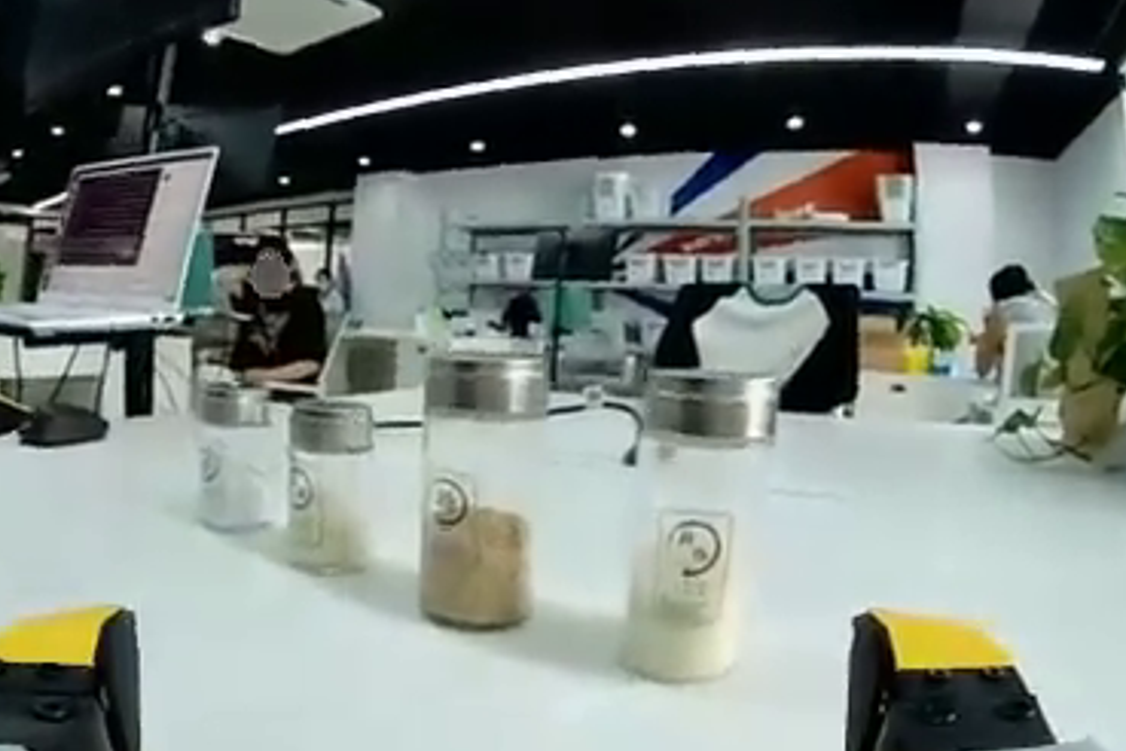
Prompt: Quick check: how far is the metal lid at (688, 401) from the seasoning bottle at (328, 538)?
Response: 0.196 meters

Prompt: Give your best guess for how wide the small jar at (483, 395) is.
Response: 0.045 meters

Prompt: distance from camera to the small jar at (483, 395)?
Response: 0.259 meters

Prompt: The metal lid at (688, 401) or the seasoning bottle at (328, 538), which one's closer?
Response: the metal lid

